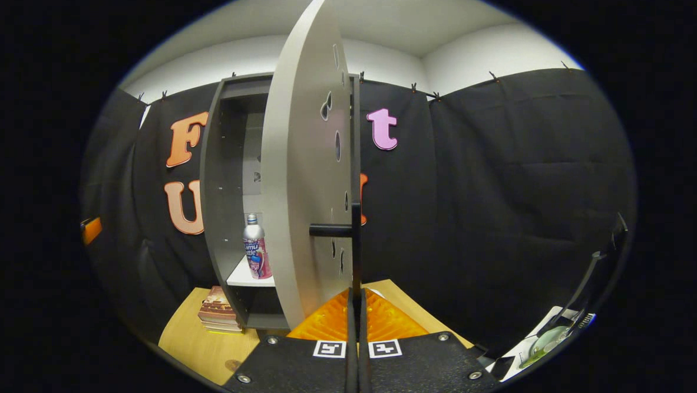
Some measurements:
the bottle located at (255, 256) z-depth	159 mm
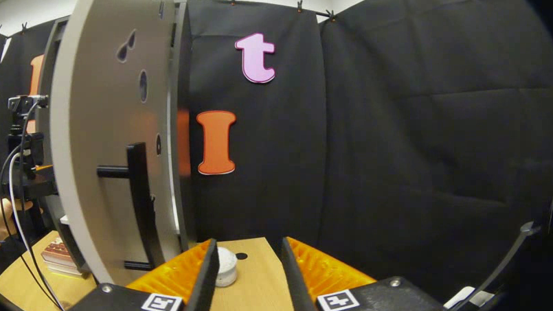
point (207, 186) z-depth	340 mm
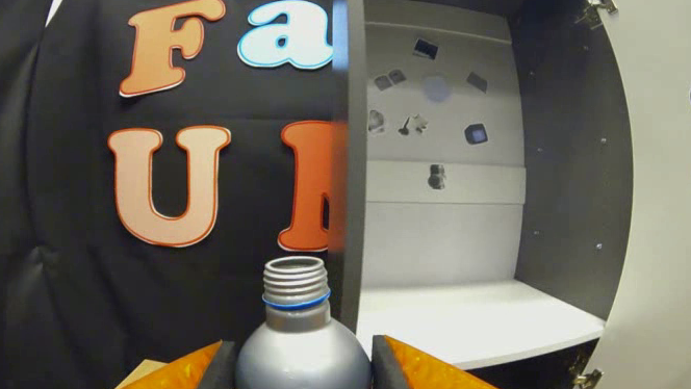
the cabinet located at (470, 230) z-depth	584 mm
